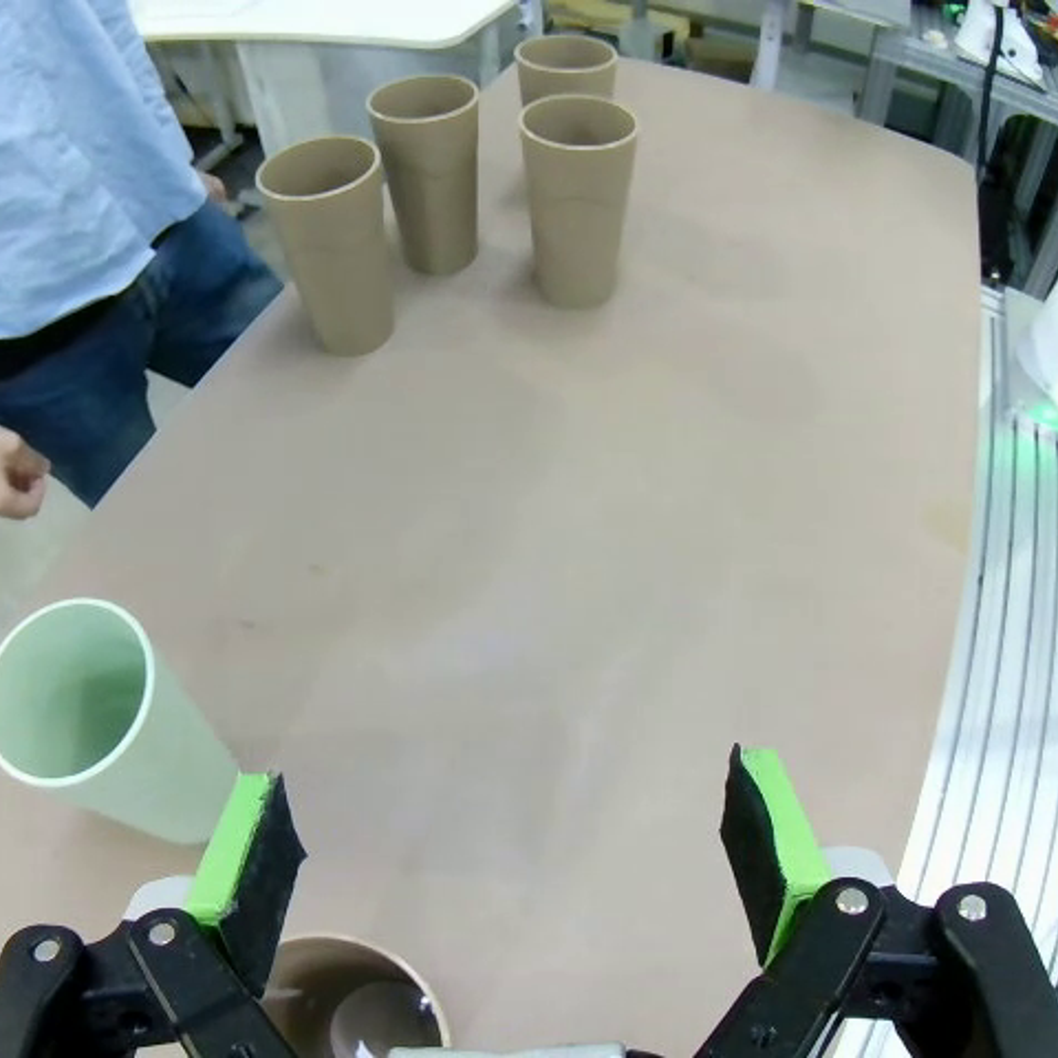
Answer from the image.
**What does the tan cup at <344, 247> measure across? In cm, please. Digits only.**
7.5

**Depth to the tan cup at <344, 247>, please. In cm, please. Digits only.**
53.8

